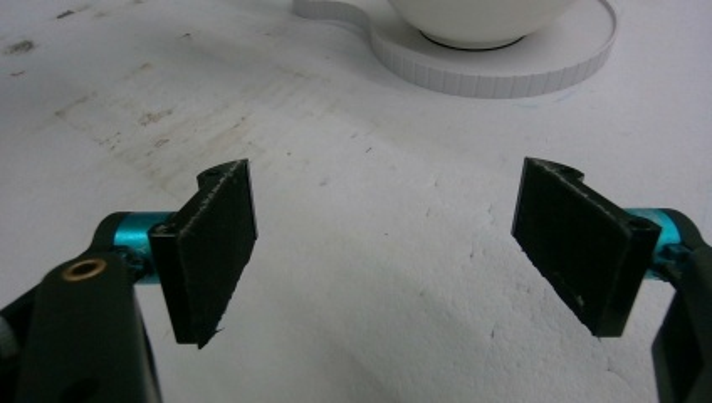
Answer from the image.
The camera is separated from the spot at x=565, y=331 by 12.8 centimeters.
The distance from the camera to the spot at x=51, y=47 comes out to 32.3 centimeters.
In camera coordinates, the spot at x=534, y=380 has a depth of 11.9 centimeters.
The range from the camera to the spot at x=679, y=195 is 16.1 centimeters.
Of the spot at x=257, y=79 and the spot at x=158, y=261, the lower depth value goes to the spot at x=158, y=261.
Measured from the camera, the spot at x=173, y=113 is 23.8 centimeters away.
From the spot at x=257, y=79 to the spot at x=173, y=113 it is 6.0 centimeters.
